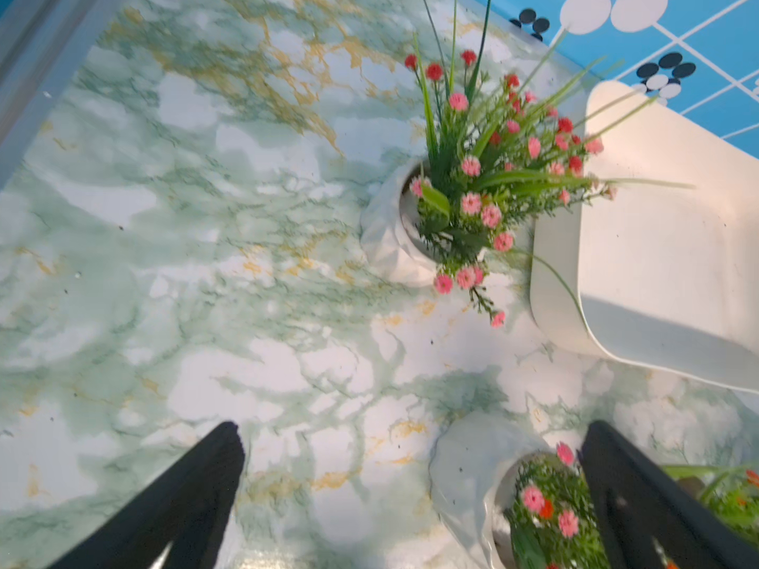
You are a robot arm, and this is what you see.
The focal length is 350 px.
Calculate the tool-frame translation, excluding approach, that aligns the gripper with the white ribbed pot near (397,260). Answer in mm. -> left: 6 mm; down: 39 mm
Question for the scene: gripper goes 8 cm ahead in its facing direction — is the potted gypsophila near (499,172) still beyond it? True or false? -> true
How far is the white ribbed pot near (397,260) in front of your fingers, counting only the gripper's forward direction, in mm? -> 159 mm
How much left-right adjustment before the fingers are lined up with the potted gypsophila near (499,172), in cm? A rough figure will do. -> right: 5 cm
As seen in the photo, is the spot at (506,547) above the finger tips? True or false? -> false
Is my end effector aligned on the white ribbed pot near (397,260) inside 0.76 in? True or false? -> false
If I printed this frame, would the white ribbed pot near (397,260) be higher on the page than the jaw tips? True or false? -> true
